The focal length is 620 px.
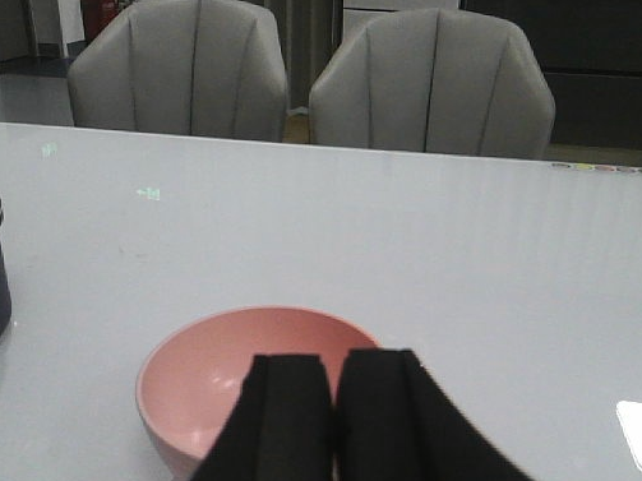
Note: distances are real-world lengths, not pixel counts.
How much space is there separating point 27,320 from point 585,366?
413 millimetres

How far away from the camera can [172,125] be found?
1321mm

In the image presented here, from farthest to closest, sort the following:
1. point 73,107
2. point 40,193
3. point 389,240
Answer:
point 73,107, point 40,193, point 389,240

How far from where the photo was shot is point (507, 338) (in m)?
0.474

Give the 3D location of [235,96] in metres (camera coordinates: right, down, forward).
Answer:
(-0.174, -0.293, 1.267)

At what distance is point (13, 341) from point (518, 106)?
0.919 meters

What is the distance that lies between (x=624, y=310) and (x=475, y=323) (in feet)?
0.424

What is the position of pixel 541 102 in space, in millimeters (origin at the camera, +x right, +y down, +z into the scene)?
(381, -238, 1074)

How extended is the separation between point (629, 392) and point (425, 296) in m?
0.169

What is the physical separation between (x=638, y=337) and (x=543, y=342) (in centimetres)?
7.7

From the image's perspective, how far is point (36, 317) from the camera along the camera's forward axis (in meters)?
0.490

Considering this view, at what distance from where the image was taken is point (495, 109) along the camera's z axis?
3.748 ft

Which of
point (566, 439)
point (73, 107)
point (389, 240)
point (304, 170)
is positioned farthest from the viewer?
point (73, 107)

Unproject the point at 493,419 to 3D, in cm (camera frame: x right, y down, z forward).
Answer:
(10.8, 11.1, 39.3)

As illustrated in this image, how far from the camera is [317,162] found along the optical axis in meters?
0.861

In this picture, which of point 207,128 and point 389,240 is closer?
point 389,240

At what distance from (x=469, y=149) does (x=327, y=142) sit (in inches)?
10.64

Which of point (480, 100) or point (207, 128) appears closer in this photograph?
point (480, 100)

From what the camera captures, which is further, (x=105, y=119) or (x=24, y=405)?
(x=105, y=119)

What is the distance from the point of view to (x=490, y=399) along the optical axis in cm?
40.9

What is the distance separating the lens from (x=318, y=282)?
21.61 inches

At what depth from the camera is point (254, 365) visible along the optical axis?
11.2cm

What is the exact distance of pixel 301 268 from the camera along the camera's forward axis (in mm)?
571
